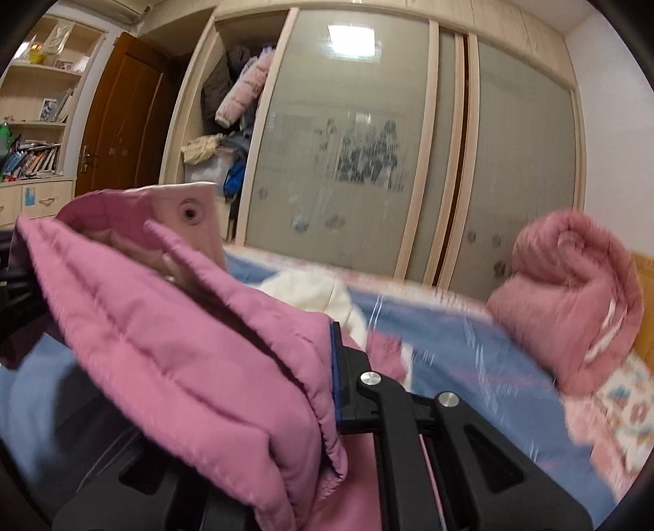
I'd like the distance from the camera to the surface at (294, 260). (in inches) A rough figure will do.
About 44 in.
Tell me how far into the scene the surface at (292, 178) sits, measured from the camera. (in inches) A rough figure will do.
About 43 in.
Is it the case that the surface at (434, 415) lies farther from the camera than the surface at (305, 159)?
Nope.
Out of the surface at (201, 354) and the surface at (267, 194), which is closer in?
The surface at (201, 354).
